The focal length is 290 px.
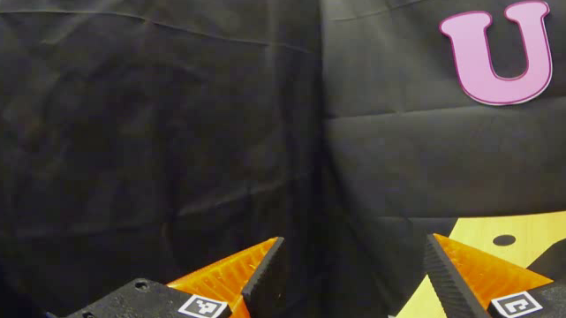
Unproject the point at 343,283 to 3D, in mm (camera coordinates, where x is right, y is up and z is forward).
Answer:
(171, -494, 868)

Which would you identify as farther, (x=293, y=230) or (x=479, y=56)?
(x=293, y=230)

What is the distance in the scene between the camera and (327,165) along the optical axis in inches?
34.97

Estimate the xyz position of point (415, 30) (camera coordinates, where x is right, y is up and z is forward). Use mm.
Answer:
(363, 408, 642)

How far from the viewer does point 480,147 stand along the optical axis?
0.586 metres

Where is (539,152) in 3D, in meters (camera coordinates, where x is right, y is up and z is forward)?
(0.615, -0.019, 0.476)

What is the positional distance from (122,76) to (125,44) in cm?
6.6

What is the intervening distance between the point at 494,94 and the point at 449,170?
26.6 cm

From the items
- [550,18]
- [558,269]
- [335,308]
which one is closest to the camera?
[558,269]

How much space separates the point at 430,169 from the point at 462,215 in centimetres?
18.9

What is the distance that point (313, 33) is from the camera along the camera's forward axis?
830 millimetres

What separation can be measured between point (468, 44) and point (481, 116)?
0.727 ft

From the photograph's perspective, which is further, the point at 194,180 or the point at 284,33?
the point at 284,33

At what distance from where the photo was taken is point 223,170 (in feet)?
1.938

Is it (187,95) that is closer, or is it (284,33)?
(187,95)

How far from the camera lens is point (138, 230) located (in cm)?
44.5

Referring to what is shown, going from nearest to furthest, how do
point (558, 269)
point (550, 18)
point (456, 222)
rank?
point (558, 269) → point (550, 18) → point (456, 222)

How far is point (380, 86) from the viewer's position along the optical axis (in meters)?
0.760

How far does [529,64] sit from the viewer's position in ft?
1.437

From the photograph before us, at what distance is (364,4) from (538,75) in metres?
0.598

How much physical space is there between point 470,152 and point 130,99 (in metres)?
0.783

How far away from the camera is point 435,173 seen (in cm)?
69.3

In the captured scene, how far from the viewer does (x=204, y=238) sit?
0.547 meters
